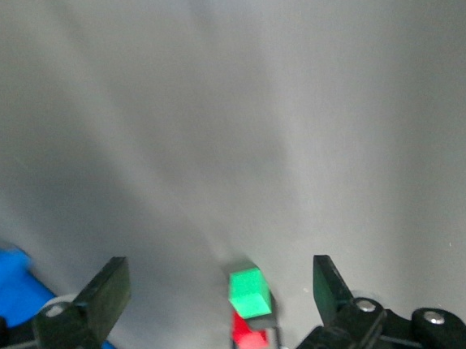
hand move to the green cube (inches)	1 to the right / 4 down / 6 forward
